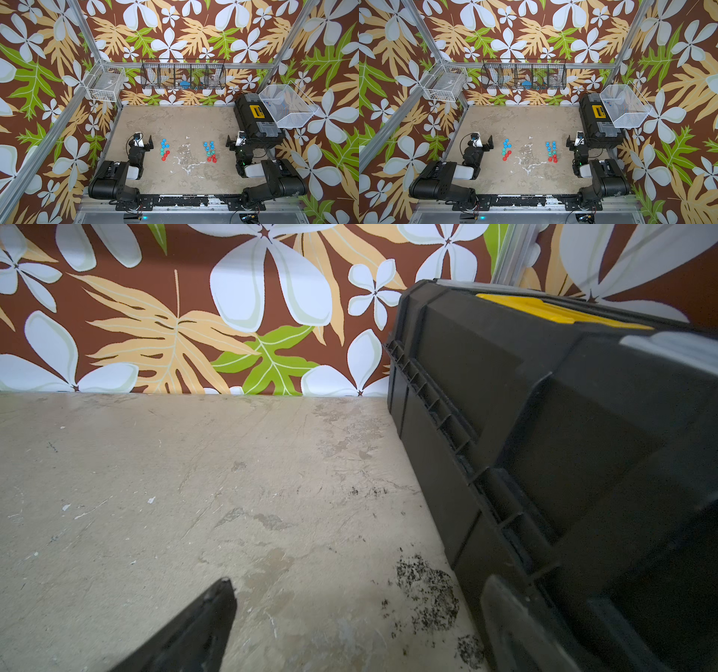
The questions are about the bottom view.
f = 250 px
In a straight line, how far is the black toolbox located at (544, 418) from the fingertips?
11.4 cm
